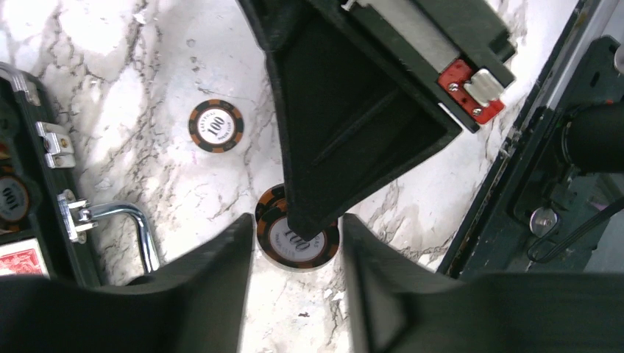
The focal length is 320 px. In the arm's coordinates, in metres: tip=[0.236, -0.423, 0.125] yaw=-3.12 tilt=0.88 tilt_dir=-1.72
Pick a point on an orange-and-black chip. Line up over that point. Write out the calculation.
Orange-and-black chip: pixel (215, 121)
Going straight down, the gripper lands at: (299, 220)
Gap right in the image ≈ -0.047 m
Gap up in the image ≈ 0.062 m
Image right, in the arm's axes = (cos(yaw), sin(yaw)) = (cos(-3.12), sin(-3.12)) = (-1.000, -0.022)
Image up, in the arm's axes = (-sin(yaw), cos(yaw)) = (0.022, -1.000)
Move = gap right × image right + gap up × image up = -0.047 × (-1.000, -0.022) + 0.062 × (0.022, -1.000) = (0.048, -0.061) m
Target = tip + move = (0.236, -0.423) + (0.048, -0.061) = (0.284, -0.484) m
Distance to move = √(0.048² + (-0.061)²) = 0.078 m
Lined up already (within 0.02 m)? 0.078 ≥ 0.02, so no
